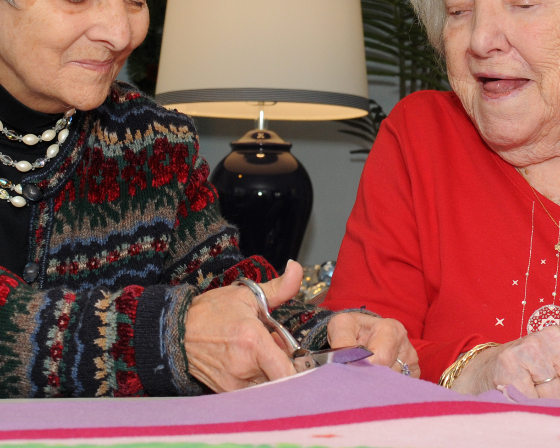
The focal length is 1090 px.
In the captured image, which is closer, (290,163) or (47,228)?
(47,228)

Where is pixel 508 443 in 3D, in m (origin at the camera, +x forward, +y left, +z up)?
(0.73, -0.15, -0.15)

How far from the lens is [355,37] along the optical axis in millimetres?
3056

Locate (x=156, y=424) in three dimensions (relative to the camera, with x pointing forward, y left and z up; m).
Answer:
(0.80, 0.09, -0.14)

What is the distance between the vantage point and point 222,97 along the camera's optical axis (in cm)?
291

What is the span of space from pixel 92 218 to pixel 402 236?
1.52ft

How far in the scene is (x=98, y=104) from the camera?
1362 millimetres

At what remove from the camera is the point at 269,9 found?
291 cm

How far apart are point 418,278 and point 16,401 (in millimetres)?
828

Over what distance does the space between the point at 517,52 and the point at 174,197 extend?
1.76 ft

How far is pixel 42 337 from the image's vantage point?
3.65ft

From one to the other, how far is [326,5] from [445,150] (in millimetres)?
1364

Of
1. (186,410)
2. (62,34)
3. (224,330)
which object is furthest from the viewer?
(62,34)

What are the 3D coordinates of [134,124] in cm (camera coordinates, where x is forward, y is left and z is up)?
(154, 20, 14)

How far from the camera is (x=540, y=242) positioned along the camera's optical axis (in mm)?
1591

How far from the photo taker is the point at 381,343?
1.25 m

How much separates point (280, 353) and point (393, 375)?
176 mm

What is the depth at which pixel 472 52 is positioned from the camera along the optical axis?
1.57 meters

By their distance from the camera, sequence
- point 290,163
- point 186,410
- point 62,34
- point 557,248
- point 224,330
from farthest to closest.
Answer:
point 290,163, point 557,248, point 62,34, point 224,330, point 186,410

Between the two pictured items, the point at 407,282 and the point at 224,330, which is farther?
the point at 407,282

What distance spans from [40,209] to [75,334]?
1.15 feet

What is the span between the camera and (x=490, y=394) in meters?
0.95

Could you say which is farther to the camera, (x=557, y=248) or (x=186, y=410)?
(x=557, y=248)
